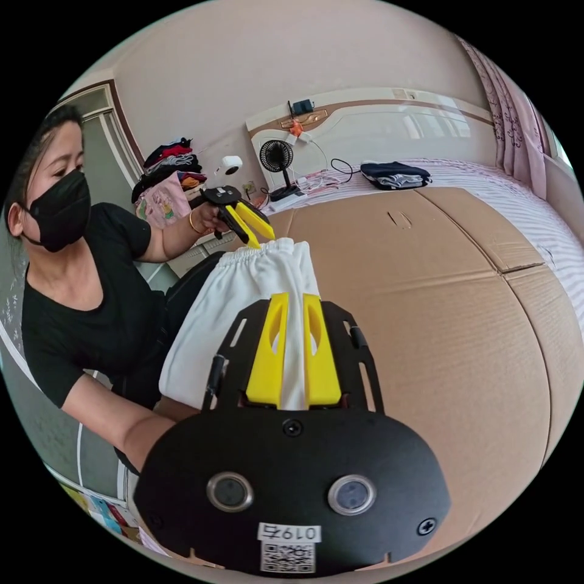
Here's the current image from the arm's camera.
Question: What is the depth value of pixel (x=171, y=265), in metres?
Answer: 1.73 m.

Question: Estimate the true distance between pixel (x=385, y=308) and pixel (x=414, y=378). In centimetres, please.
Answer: 14 cm.

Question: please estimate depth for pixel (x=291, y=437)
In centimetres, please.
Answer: 4 cm.

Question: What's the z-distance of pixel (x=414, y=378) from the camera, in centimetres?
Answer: 20 cm.

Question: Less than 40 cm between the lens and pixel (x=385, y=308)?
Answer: Yes.

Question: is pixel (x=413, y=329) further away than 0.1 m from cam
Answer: Yes.

